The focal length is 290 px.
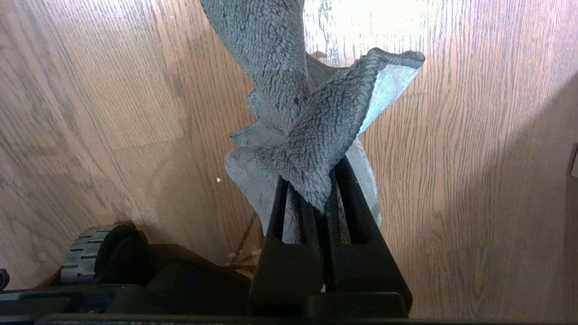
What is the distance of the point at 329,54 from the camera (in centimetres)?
40.6

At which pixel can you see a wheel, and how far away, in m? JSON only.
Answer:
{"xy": [86, 255], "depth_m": 0.441}

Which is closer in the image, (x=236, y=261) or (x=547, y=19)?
(x=547, y=19)

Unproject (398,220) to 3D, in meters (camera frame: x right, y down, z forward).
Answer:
(0.200, 0.097, 0.538)

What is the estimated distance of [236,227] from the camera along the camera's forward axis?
534 mm

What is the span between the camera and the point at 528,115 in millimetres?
448

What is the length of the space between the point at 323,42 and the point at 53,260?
66.0 centimetres

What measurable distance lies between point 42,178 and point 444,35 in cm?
68.2

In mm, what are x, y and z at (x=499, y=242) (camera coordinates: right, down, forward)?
(401, 144, 557)

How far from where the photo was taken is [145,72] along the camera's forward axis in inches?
16.88

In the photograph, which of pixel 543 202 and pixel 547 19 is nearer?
pixel 547 19

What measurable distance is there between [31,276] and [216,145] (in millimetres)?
515

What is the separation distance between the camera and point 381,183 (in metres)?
0.502

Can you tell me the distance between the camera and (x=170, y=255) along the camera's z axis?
0.558 meters

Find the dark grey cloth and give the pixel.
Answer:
[311, 118]

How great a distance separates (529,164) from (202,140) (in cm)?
54.1

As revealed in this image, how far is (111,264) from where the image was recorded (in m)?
0.454

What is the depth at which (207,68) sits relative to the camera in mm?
423
